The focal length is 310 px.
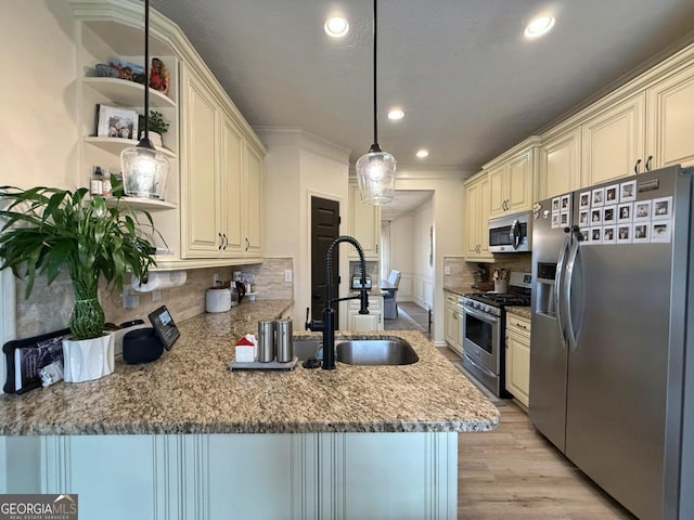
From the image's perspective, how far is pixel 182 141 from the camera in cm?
163

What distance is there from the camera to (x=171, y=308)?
2135 mm

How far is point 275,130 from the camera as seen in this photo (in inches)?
128

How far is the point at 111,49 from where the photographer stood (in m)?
1.51

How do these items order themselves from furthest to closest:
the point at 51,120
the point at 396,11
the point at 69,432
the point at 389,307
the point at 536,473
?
the point at 389,307 → the point at 536,473 → the point at 396,11 → the point at 51,120 → the point at 69,432

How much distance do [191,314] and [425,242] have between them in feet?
20.7

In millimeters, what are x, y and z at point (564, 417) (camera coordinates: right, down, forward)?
(1473, 1069, 2072)

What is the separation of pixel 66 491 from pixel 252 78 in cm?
247

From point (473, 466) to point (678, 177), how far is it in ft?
6.66

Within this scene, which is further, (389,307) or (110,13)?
(389,307)

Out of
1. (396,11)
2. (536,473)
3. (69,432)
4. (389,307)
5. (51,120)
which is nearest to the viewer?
(69,432)

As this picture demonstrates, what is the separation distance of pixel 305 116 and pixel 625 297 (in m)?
2.79

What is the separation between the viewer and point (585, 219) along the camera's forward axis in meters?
1.92

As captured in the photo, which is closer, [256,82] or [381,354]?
[381,354]

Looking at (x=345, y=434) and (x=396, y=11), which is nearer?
(x=345, y=434)

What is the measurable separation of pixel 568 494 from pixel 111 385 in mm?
2490

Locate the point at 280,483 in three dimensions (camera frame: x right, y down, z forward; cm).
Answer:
(-21, 71, 97)

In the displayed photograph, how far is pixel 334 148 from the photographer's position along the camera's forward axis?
3709 mm

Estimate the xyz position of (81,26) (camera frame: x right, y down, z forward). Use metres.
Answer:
(-1.19, -1.04, 1.37)

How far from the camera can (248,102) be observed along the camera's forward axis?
2668 millimetres

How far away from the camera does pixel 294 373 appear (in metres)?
1.22

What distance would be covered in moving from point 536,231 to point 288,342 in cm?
217

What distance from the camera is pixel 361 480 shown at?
98 centimetres
